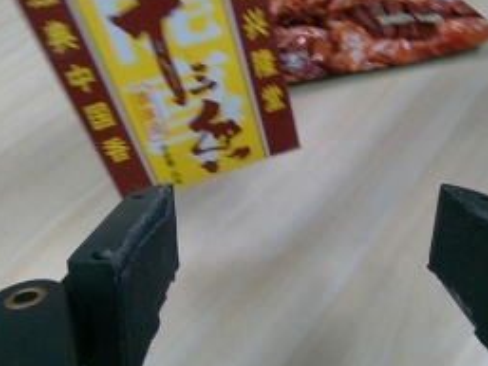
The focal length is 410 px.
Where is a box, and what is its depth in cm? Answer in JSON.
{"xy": [152, 63], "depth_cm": 13.1}
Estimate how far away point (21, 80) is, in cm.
25.6
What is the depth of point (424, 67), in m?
0.24
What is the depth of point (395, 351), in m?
0.15
